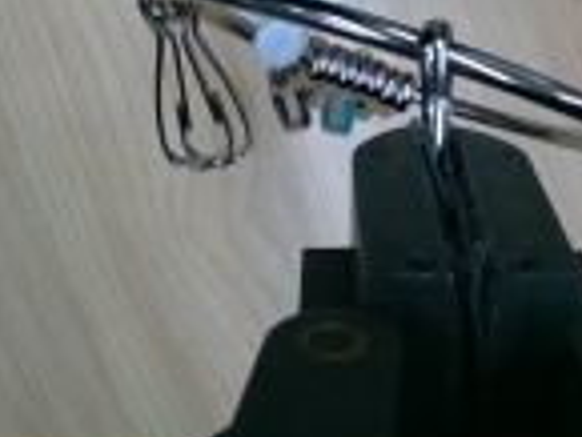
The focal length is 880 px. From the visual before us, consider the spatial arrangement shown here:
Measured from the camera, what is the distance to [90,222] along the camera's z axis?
0.340 meters

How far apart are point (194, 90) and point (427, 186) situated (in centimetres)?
24.5

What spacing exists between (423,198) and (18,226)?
268 millimetres

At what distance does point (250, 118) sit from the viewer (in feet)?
1.117

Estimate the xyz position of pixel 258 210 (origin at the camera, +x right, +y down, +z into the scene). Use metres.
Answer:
(-0.012, -0.004, 0.346)

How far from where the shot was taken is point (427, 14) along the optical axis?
34.2 cm

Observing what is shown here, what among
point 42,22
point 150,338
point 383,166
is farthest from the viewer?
point 150,338

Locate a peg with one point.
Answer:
(282, 38)

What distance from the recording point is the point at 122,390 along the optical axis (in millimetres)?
350

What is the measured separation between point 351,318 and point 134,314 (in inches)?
10.94

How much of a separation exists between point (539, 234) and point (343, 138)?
0.860 feet

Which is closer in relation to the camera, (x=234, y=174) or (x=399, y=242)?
(x=399, y=242)

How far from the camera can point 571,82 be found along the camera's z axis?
13.82 inches

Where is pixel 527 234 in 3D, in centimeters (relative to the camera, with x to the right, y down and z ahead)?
(2.4, 0.2, 8.6)

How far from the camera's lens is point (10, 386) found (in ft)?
1.131

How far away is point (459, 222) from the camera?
9.4 cm

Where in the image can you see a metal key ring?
(391, 58)

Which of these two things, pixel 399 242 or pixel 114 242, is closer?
pixel 399 242

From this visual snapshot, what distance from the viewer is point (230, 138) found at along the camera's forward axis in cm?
33.8

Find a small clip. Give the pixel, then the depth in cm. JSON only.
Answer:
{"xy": [198, 94], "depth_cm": 33.7}
